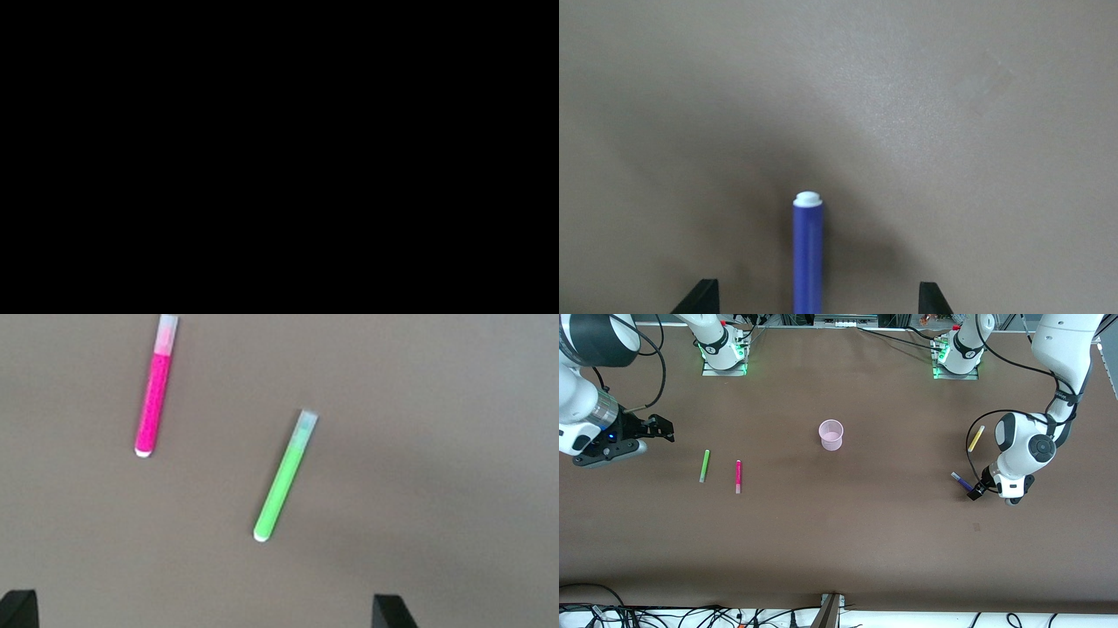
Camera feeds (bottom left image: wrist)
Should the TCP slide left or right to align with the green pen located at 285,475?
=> right
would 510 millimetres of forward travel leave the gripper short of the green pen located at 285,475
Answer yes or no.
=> no
